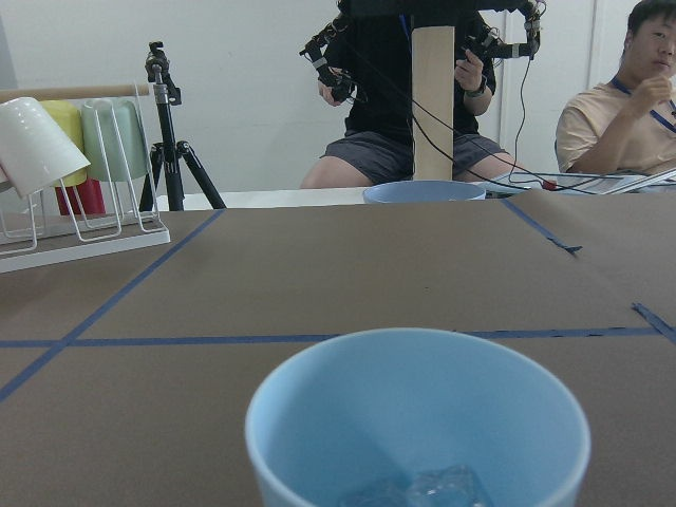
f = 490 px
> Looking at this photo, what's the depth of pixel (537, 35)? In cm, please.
126.4 cm
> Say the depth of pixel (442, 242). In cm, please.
51.7 cm
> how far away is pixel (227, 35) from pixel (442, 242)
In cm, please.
220.3 cm
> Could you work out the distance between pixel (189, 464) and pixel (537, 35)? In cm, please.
136.4 cm
